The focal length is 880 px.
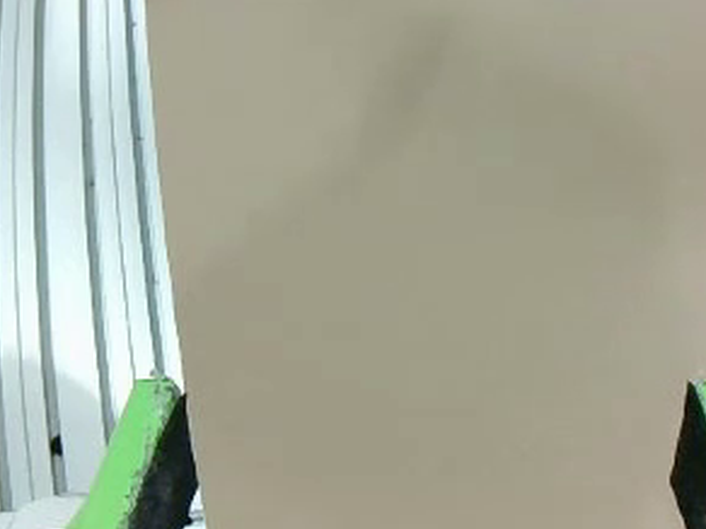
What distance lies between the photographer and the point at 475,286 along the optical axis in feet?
1.071

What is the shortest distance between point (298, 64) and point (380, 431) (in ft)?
0.515

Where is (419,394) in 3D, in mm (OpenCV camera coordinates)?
(23, 46, 308)

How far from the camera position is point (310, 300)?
0.318 metres

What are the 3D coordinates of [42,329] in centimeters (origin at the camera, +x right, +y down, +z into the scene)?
(-16.8, 3.7, 45.4)

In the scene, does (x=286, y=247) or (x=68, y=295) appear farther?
(x=68, y=295)

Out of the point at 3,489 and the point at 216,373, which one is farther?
the point at 3,489

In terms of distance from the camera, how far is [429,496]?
0.961 ft

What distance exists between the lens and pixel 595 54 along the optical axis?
1.239 ft

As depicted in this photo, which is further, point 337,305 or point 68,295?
point 68,295

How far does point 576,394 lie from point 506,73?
5.63 inches

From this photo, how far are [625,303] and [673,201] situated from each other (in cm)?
5.4

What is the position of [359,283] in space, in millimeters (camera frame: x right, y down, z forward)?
(2, 7, 322)

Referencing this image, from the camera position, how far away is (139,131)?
50.8 cm

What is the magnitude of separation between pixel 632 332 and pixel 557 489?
69 mm

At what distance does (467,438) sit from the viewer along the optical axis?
11.90 inches

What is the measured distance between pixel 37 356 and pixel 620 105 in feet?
1.052

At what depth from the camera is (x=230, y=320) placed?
31.2cm

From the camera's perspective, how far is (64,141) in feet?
1.642

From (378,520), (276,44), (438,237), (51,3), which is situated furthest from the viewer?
(51,3)

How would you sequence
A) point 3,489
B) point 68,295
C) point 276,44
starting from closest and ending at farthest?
point 276,44, point 3,489, point 68,295

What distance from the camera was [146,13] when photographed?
0.364m

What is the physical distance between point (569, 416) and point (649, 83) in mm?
162
